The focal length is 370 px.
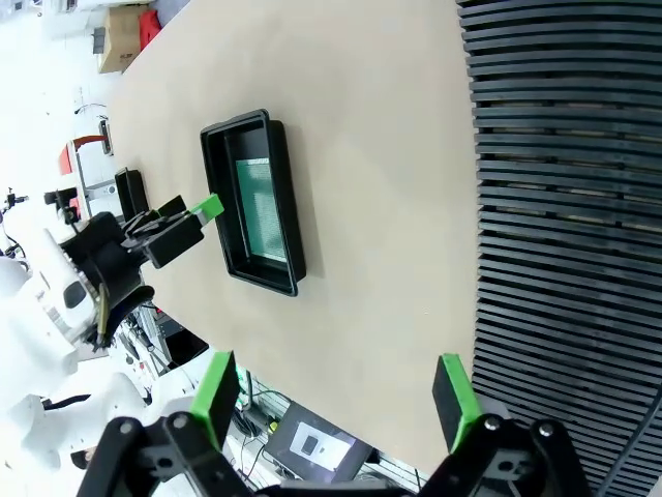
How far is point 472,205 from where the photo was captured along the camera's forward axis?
241 mm

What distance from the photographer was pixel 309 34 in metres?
0.29

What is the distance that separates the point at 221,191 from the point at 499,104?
33.8 cm

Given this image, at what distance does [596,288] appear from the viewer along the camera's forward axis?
17.4 cm

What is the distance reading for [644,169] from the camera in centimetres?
13.8

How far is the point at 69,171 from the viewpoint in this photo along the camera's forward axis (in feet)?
5.33

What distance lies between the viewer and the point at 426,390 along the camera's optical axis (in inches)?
12.94

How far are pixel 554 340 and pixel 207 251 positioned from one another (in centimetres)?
50.4

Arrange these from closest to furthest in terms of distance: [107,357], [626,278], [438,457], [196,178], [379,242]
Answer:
[626,278] < [379,242] < [438,457] < [196,178] < [107,357]

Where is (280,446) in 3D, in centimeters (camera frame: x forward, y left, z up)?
(74.7, 11.2, -42.2)

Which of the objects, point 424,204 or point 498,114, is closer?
point 498,114

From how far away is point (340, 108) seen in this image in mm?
293

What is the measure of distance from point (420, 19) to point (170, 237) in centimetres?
28.8

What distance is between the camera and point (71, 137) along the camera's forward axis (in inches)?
101.27

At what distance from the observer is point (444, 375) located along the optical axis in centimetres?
12.4

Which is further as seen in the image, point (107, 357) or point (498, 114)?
point (107, 357)

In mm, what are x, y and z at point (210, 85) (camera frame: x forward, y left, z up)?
(418, 154, 220)

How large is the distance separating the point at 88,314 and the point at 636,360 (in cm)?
43.2

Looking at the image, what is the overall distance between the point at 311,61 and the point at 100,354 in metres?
3.20

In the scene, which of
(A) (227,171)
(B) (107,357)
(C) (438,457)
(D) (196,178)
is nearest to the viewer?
(C) (438,457)

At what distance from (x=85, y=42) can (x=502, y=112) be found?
3.74 metres

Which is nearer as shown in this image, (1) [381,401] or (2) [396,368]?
(2) [396,368]

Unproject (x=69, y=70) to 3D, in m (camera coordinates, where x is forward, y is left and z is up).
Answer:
(2.391, 2.337, 1.672)
